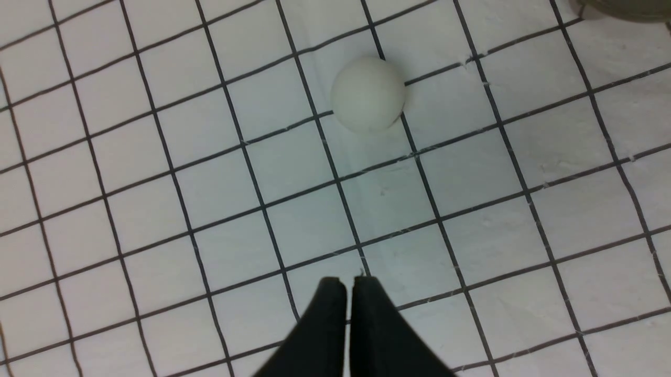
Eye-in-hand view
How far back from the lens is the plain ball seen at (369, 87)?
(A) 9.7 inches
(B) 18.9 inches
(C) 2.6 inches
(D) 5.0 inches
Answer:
A
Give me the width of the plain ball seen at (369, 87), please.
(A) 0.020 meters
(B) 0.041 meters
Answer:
B
